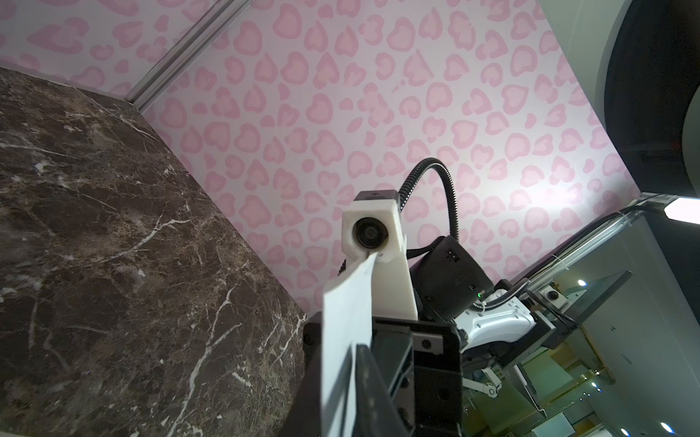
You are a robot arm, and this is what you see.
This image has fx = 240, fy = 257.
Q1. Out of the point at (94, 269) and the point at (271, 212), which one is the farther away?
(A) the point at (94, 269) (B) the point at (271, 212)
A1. (B) the point at (271, 212)

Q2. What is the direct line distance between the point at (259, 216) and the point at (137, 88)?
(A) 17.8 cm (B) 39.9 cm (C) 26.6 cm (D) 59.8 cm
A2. (B) 39.9 cm

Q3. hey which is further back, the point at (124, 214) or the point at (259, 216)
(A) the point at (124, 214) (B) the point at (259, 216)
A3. (B) the point at (259, 216)

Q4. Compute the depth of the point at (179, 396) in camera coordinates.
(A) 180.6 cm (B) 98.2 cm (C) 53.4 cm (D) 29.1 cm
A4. (D) 29.1 cm

